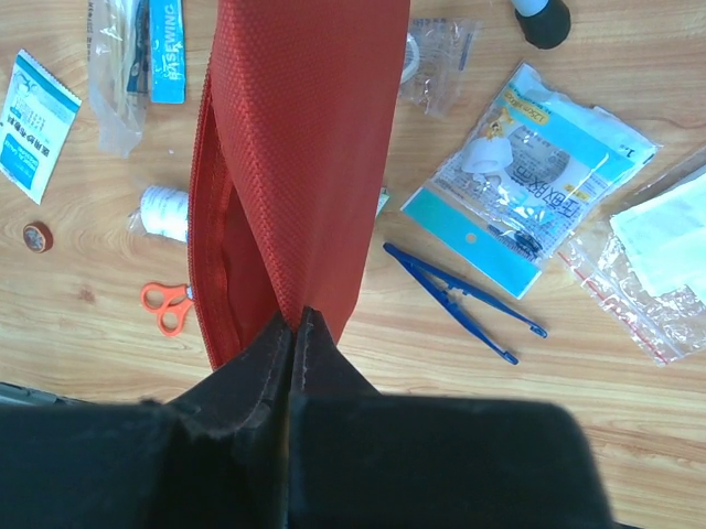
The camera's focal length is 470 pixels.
1. Check: the spot at pixel (x=139, y=387) nearer than 80 centimeters to camera?
[A] No
[B] Yes
[B]
2. How far apart, point to point, are the spot at pixel (x=52, y=54) and the spot at pixel (x=139, y=387)?
[A] 47.3 centimeters
[B] 81.0 centimeters
[C] 27.6 centimeters
[D] 16.1 centimeters
[C]
3. Along the viewing direction, how far away is the spot at pixel (x=592, y=64)?
[A] 92.6 centimeters
[B] 23.8 centimeters
[C] 46.9 centimeters
[B]
